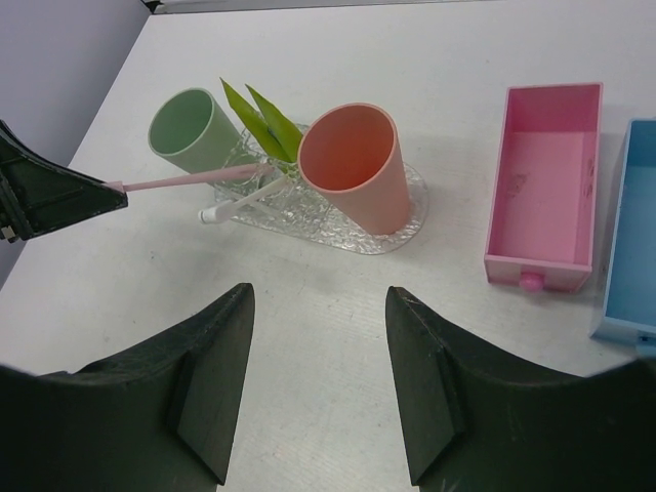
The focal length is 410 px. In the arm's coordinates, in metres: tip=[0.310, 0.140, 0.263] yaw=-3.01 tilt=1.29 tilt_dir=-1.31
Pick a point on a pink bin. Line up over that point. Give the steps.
Pink bin: pixel (543, 185)
Where the gripper would land: (430, 367)
Gap right in the picture ≈ 0.125 m
Gap up in the picture ≈ 0.165 m
Picture right, in the arm's axes = (cos(yaw), sin(yaw)) = (cos(-3.01), sin(-3.01)) = (-0.991, -0.131)
Picture up, in the arm's axes = (-sin(yaw), cos(yaw)) = (0.131, -0.991)
Move = gap right * picture right + gap up * picture up = 0.125 * (-0.991, -0.131) + 0.165 * (0.131, -0.991) = (-0.102, -0.180) m
New position = tip + move = (0.310, 0.140) + (-0.102, -0.180) = (0.208, -0.040) m
Length of the move = sqrt((-0.102)^2 + (-0.180)^2) = 0.207 m
Lined up before the move (within 0.02 m)? 0.207 >= 0.02, so no
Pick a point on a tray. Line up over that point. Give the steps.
Tray: pixel (308, 215)
Where the gripper would land: (430, 367)
Gap right in the picture ≈ -0.127 m
Gap up in the picture ≈ 0.178 m
Picture right, in the arm's axes = (cos(yaw), sin(yaw)) = (cos(-3.01), sin(-3.01)) = (-0.991, -0.131)
Picture up, in the arm's axes = (-sin(yaw), cos(yaw)) = (0.131, -0.991)
Move = gap right * picture right + gap up * picture up = -0.127 * (-0.991, -0.131) + 0.178 * (0.131, -0.991) = (0.149, -0.160) m
New position = tip + move = (0.310, 0.140) + (0.149, -0.160) = (0.459, -0.020) m
Length of the move = sqrt(0.149^2 + (-0.160)^2) = 0.219 m
Lined up before the move (within 0.02 m)? 0.219 >= 0.02, so no
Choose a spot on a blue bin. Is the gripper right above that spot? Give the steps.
Blue bin: pixel (630, 236)
Where the gripper would land: (430, 367)
Gap right in the picture ≈ 0.182 m
Gap up in the picture ≈ 0.102 m
Picture right, in the arm's axes = (cos(yaw), sin(yaw)) = (cos(-3.01), sin(-3.01)) = (-0.991, -0.131)
Picture up, in the arm's axes = (-sin(yaw), cos(yaw)) = (0.131, -0.991)
Move = gap right * picture right + gap up * picture up = 0.182 * (-0.991, -0.131) + 0.102 * (0.131, -0.991) = (-0.167, -0.125) m
New position = tip + move = (0.310, 0.140) + (-0.167, -0.125) = (0.143, 0.015) m
Length of the move = sqrt((-0.167)^2 + (-0.125)^2) = 0.209 m
Lined up (within 0.02 m)? 0.209 >= 0.02, so no
